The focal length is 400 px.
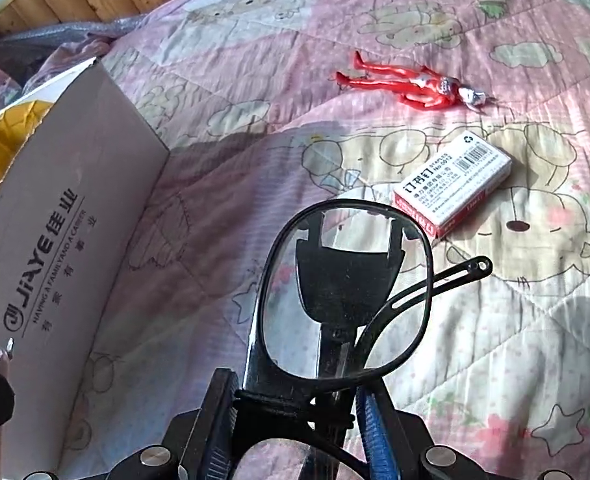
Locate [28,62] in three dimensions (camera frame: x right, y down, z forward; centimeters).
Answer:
(-58.5, -41.1, 68.2)

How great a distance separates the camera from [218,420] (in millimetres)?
90

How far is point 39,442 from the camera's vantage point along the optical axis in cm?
20.6

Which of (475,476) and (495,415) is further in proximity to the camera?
(495,415)

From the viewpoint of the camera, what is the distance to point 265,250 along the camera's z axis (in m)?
0.26

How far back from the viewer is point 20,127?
0.34m

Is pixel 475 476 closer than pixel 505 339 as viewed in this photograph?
Yes

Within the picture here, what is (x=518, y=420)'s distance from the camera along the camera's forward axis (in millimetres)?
153

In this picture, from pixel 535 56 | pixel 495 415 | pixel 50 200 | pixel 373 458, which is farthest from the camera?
pixel 535 56

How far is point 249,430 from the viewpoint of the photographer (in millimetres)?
104

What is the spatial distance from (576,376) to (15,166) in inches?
13.40

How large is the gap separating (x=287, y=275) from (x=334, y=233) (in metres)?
0.02

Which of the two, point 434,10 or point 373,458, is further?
point 434,10

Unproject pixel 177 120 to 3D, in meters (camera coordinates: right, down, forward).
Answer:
(-0.119, -0.124, 0.387)

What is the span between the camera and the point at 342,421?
106 millimetres

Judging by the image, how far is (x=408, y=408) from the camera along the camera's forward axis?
17.6 centimetres

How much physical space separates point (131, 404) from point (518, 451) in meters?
0.23

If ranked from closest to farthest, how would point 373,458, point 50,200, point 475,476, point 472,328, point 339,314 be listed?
point 475,476 < point 373,458 < point 339,314 < point 472,328 < point 50,200

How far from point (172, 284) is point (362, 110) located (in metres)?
0.19

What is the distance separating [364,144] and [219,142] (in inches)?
5.12

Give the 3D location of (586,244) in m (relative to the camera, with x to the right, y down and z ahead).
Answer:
(0.167, -0.002, 0.186)

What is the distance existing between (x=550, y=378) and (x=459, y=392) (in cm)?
4.7

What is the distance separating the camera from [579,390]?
148mm
